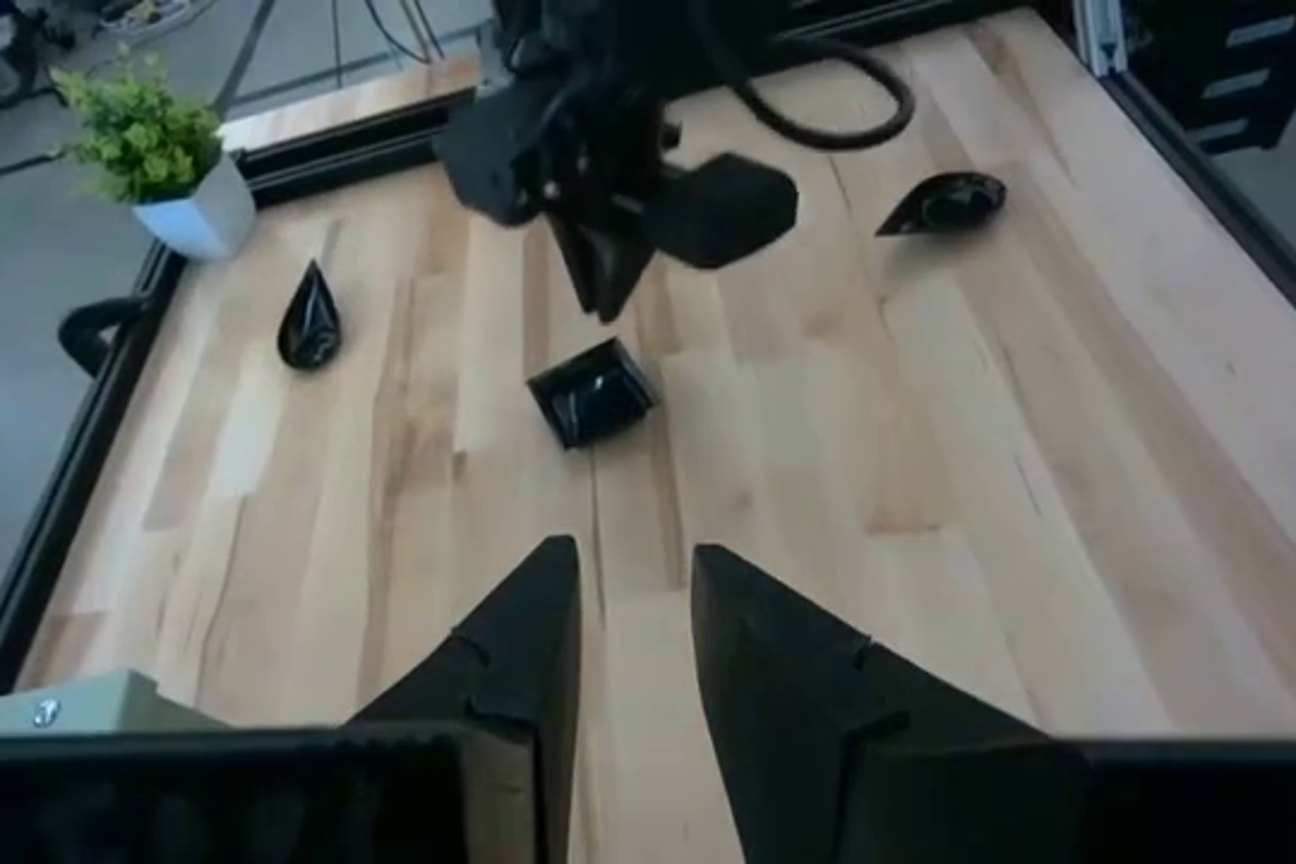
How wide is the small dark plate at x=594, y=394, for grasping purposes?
around 6.2 cm

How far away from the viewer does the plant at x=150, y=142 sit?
around 57.5 cm

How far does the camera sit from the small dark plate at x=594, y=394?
around 45.3 cm

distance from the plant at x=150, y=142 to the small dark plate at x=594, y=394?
around 40.1 cm

